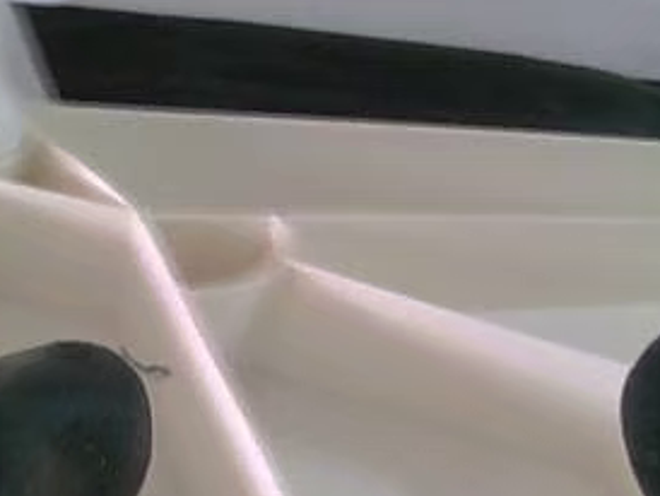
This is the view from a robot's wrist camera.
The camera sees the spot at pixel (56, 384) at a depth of 0.086 m.
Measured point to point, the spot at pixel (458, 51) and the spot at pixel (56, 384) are 0.409 m apart.
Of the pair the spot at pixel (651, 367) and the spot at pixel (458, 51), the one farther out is the spot at pixel (458, 51).
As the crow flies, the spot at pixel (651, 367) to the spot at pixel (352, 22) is 0.374 m.
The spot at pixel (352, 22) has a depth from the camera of 0.453 m.
